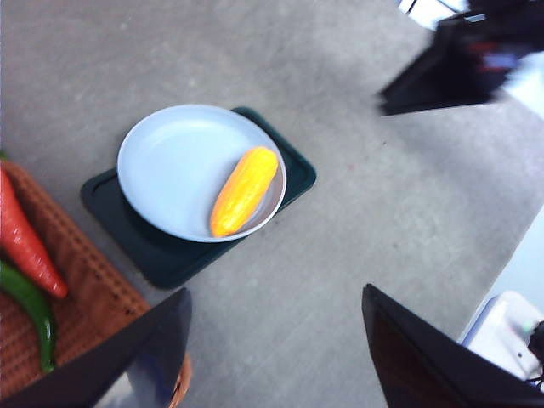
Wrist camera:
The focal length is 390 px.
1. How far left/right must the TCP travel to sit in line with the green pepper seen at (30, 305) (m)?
0.221 m to the left
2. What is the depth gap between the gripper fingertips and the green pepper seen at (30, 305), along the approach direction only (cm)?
Roughly 18.5 cm
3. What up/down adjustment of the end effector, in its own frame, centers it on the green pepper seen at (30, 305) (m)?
0.133 m down
